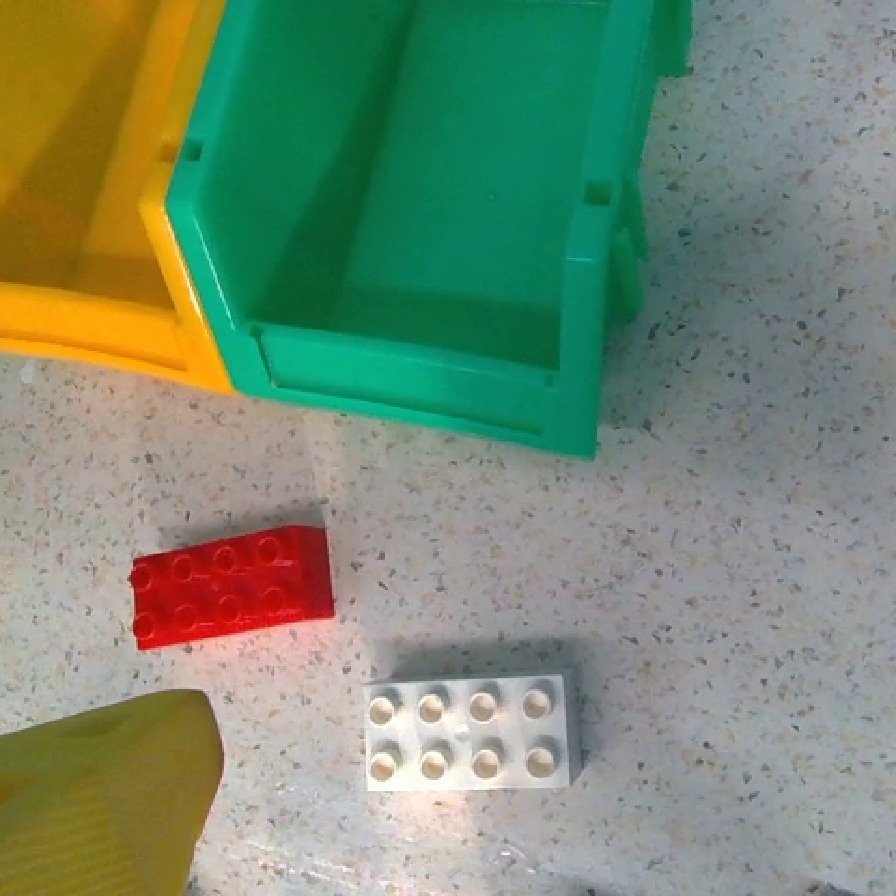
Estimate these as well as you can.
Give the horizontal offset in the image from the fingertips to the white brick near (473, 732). That's 2.7 centimetres to the left.
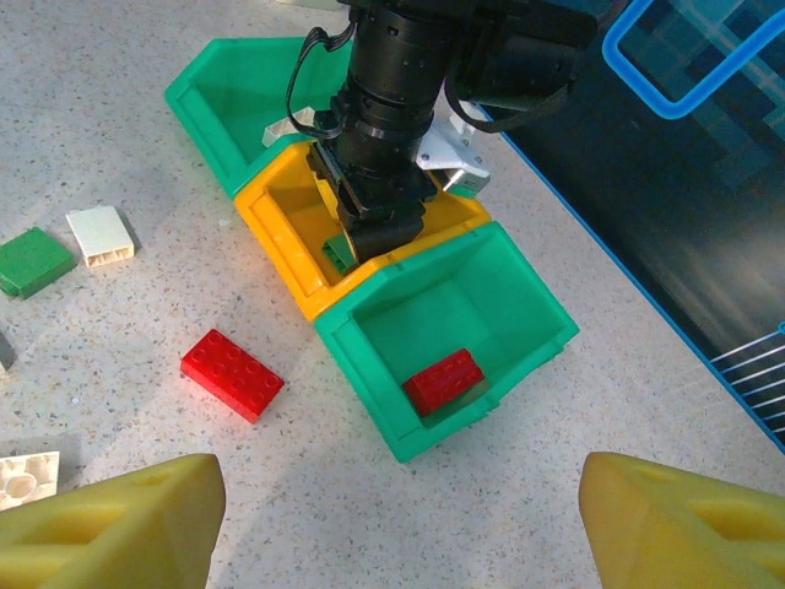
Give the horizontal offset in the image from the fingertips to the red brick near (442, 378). That's 3.6 centimetres to the right.
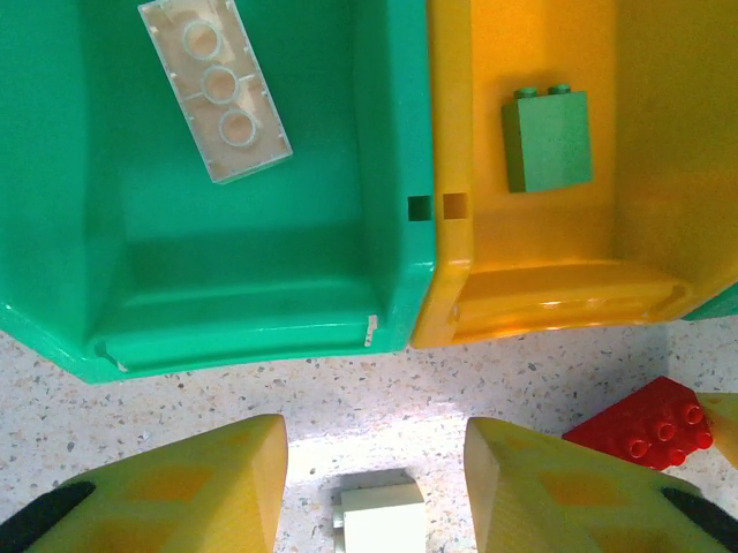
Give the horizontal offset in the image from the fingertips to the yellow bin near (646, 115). That's 11.3 centimetres to the right.
